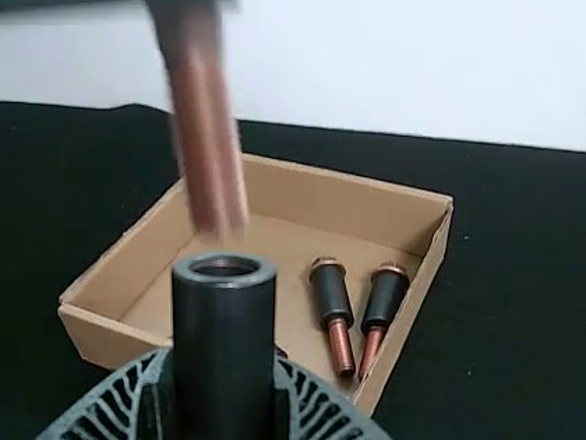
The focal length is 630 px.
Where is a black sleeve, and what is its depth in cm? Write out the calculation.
Position in the image: (223, 306)
Edges: (173, 359), (272, 359)
Span in the image = 272 - 173 = 99 px
Actual span ~ 1.9 cm
Depth = focal length * actual span / span in the image = 630 * 1.9 / 99 = 12.1 cm
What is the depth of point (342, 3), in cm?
43.5
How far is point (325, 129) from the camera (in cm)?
50.1
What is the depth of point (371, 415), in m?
0.294
